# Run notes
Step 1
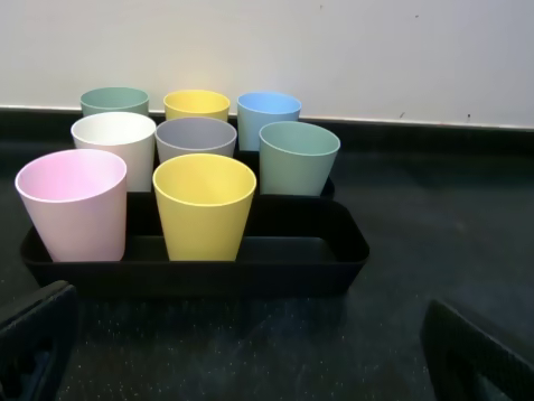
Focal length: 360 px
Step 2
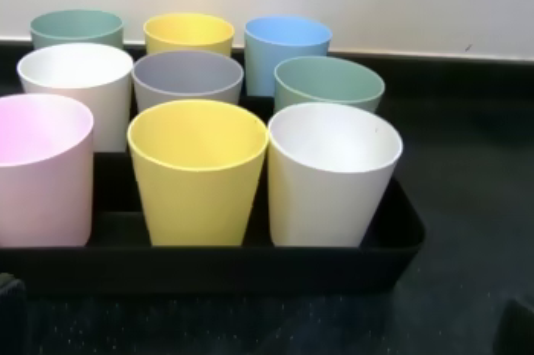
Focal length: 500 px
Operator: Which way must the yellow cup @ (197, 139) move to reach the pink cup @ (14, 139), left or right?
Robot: left
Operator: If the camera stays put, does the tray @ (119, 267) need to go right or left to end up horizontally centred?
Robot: right
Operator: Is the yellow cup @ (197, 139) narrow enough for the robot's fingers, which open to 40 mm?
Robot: no
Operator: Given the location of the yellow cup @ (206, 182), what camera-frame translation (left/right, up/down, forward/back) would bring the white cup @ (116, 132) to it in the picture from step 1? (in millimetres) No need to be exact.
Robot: right: 93, down: 53 and back: 65
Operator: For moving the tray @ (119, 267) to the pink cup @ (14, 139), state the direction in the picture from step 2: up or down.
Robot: up
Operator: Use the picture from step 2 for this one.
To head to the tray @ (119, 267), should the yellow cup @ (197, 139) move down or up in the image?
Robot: down
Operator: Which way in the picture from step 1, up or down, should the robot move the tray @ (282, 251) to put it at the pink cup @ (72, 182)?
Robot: up
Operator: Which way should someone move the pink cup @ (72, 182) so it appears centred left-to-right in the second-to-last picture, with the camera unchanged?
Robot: right
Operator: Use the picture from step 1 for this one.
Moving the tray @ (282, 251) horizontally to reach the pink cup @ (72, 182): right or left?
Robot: left
